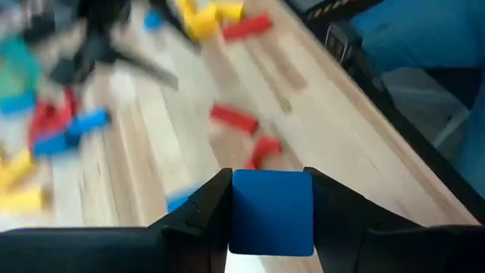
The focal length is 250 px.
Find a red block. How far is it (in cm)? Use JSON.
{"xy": [255, 25], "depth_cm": 43.4}
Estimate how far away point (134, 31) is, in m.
0.515
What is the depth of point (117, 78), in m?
0.465
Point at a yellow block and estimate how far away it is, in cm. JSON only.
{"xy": [23, 202], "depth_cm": 37.3}
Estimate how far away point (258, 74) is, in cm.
40.4
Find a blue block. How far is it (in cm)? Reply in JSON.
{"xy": [271, 192], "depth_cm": 8.7}
